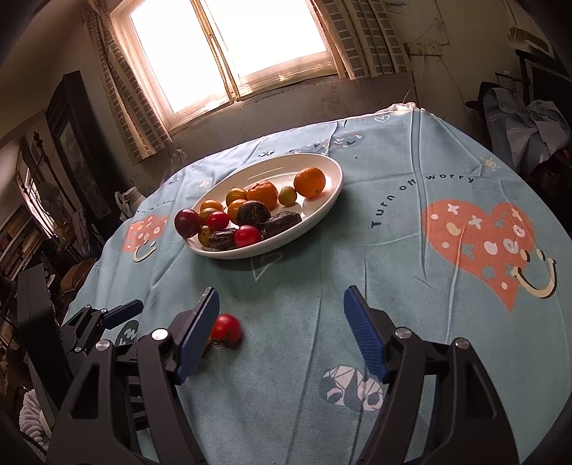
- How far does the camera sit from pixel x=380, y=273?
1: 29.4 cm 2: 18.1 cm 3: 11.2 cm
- 2
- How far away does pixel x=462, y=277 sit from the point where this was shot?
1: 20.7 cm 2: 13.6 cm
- 2
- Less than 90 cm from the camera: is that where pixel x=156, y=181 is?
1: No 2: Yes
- 1
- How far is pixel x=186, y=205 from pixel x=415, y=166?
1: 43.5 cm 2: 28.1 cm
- 1
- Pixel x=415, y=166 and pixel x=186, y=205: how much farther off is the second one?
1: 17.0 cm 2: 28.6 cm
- 1
